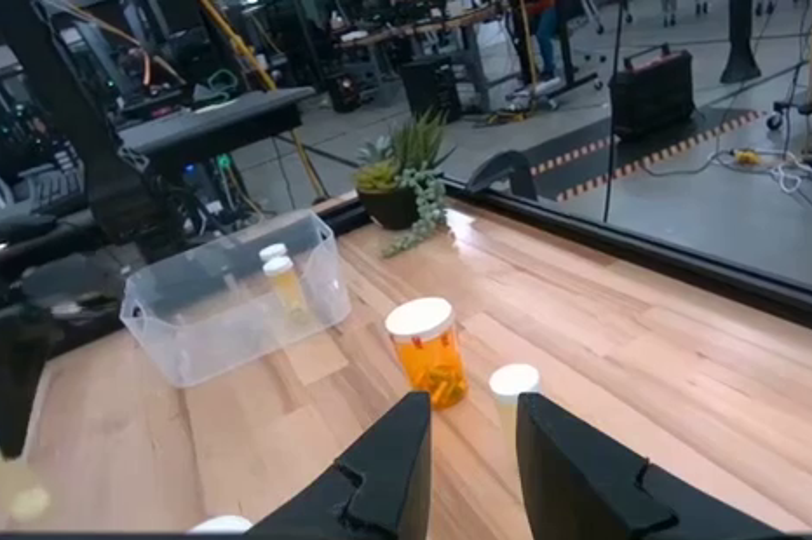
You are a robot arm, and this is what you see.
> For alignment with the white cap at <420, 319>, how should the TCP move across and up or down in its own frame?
left: 1.6 centimeters and down: 7.7 centimeters
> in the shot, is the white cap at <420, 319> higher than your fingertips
yep
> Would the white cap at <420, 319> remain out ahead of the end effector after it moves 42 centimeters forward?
nope
